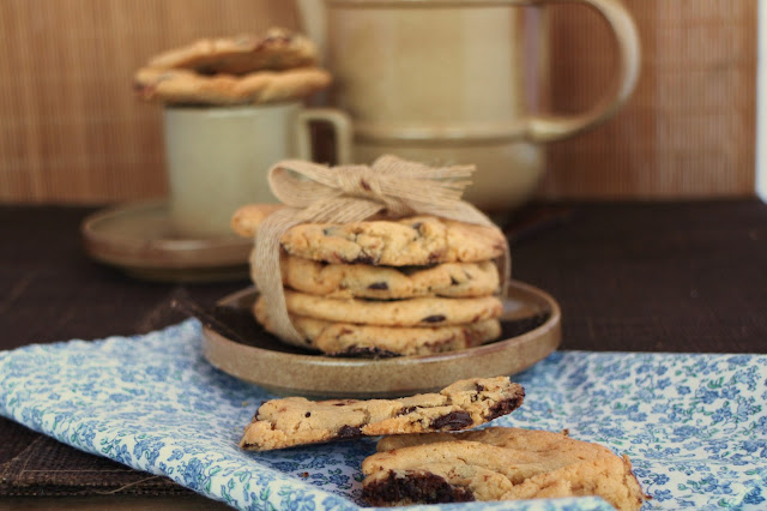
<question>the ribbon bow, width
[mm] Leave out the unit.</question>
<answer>93</answer>
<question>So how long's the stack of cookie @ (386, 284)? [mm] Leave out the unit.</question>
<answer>94</answer>
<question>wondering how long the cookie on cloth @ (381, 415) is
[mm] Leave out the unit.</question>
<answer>94</answer>
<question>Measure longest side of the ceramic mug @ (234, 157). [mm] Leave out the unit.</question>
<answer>95</answer>
